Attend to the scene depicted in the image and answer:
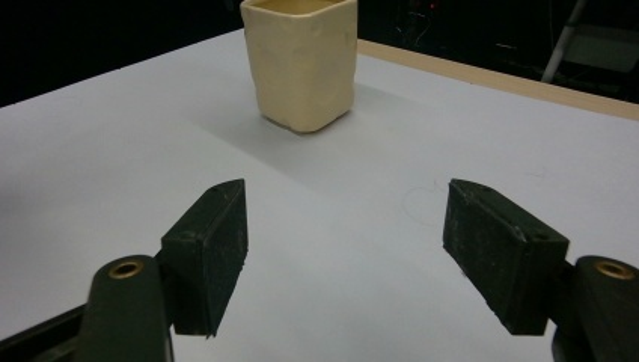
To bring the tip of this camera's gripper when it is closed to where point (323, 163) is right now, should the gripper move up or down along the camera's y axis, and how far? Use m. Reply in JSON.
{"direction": "up", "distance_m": 0.021}

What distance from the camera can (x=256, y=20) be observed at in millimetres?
262

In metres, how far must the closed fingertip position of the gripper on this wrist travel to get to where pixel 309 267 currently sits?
0.105

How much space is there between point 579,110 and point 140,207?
42.1cm

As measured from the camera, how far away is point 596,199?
23.7 centimetres

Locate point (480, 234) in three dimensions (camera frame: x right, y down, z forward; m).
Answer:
(0.040, 0.014, 0.082)

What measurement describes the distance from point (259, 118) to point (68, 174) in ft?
0.588

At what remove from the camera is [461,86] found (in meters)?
0.382

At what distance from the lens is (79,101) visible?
0.390 meters

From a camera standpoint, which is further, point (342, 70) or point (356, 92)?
point (356, 92)

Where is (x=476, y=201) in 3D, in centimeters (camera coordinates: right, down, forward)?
(4.0, 0.5, 8.3)

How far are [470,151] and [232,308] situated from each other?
9.09 inches

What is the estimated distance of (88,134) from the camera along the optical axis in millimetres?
332

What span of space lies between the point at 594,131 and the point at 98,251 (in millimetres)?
423

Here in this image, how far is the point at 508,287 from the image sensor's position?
7.2cm

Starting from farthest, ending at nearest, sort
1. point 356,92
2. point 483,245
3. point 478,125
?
point 356,92 > point 478,125 > point 483,245

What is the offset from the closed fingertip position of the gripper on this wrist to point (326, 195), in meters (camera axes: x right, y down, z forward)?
(-0.003, 0.005, 0.141)

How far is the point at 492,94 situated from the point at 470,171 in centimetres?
14.8

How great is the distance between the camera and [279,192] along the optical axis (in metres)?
0.258

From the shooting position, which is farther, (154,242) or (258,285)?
(154,242)

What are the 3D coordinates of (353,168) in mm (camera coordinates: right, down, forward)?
(29, -10, 276)

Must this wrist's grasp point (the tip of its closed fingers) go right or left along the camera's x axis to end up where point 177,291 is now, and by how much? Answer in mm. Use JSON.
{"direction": "left", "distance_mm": 38}

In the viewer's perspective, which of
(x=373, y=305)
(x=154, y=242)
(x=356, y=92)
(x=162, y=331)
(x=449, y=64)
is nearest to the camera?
(x=162, y=331)

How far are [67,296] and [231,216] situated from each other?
183 millimetres

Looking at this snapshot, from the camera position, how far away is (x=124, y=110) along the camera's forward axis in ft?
1.211

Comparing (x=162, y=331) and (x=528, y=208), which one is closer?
(x=162, y=331)

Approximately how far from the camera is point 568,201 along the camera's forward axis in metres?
0.237
